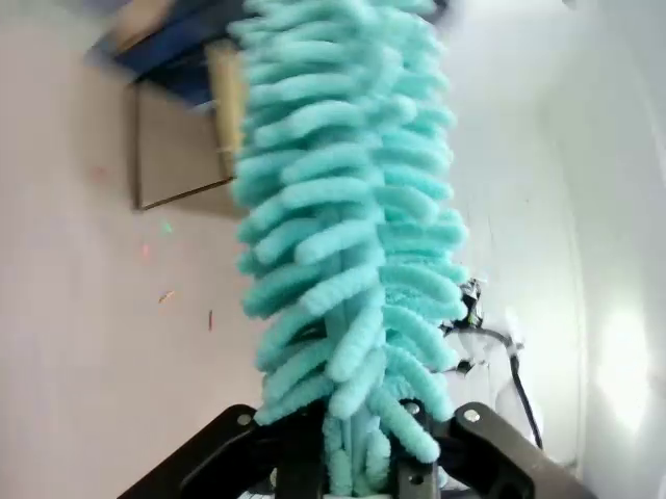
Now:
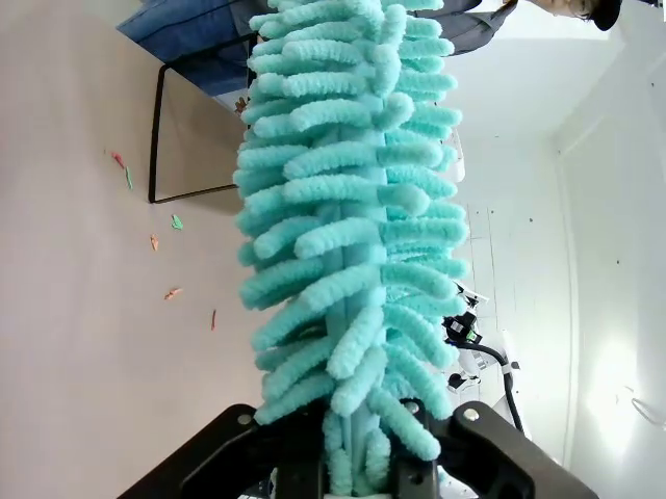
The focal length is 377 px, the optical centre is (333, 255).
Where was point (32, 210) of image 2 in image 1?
[22, 226]
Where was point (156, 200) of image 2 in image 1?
[142, 206]
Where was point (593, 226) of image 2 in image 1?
[591, 204]
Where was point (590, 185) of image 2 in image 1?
[585, 163]
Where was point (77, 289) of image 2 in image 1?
[70, 299]
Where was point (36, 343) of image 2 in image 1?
[34, 353]
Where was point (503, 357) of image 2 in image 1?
[507, 339]
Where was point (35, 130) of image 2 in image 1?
[20, 149]
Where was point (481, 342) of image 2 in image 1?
[483, 325]
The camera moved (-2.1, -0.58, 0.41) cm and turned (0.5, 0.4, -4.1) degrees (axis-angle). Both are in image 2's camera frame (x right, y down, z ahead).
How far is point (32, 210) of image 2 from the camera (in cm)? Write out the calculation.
Same point in image 1: (22, 226)
Lens distortion: too large to triangulate
Depth ≈ 27.3 cm
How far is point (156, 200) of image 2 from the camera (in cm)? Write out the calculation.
Same point in image 1: (142, 206)
Lens distortion: too large to triangulate
Depth ≈ 46.1 cm
